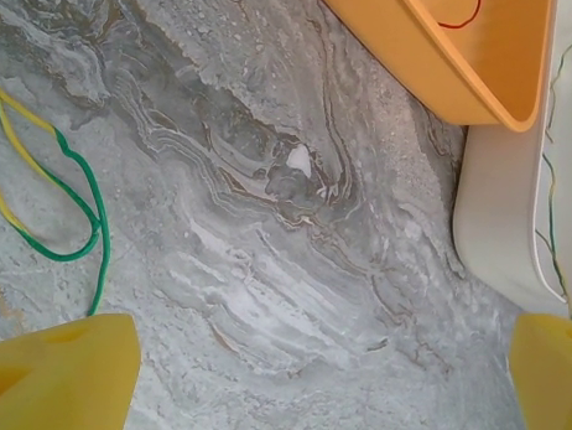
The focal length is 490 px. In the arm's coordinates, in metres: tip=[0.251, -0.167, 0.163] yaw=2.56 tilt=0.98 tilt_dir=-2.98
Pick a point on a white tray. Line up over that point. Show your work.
White tray: pixel (504, 182)
Where the gripper would land: (46, 283)
Gap right in the image ≈ 0.324 m
Gap up in the image ≈ 0.060 m
Image right, in the arm's axes = (cos(yaw), sin(yaw)) = (cos(2.56), sin(2.56)) = (-0.836, 0.549)
Image up, in the arm's axes = (-sin(yaw), cos(yaw)) = (-0.549, -0.836)
Move = gap right × image right + gap up × image up = 0.324 × (-0.836, 0.549) + 0.060 × (-0.549, -0.836) = (-0.304, 0.128) m
New position = tip + move = (0.251, -0.167) + (-0.304, 0.128) = (-0.053, -0.039) m
Distance to move = √((-0.304)² + 0.128²) = 0.330 m
Already lined up (within 0.02 m)? 0.330 ≥ 0.02, so no
